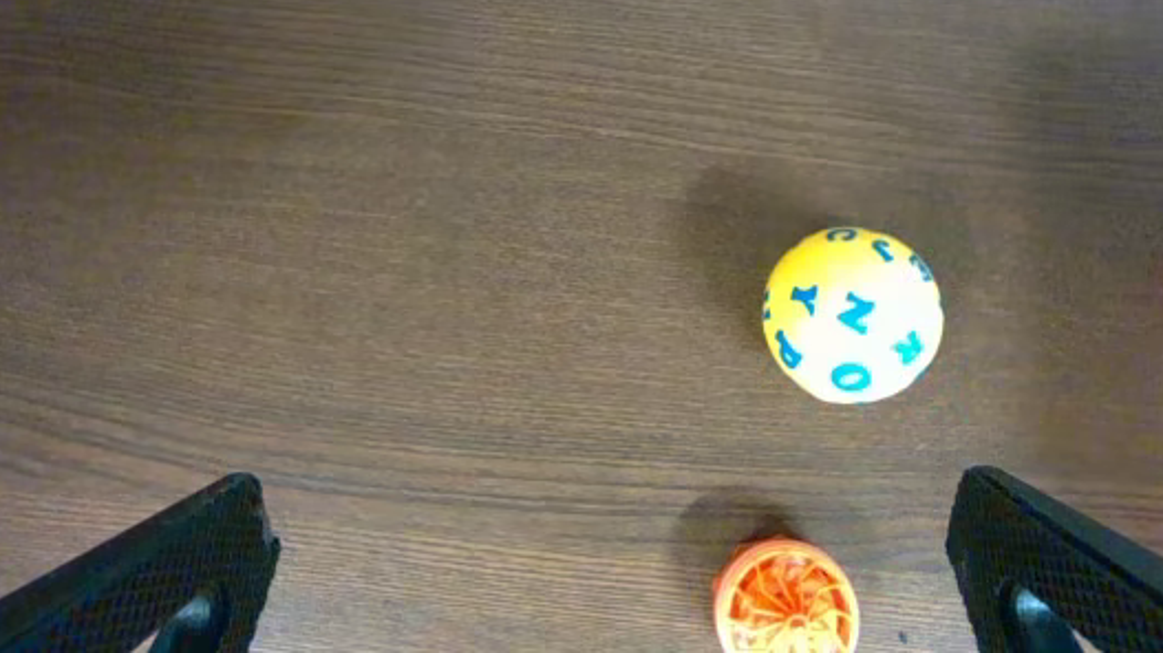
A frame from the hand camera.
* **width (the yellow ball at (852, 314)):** 6 cm
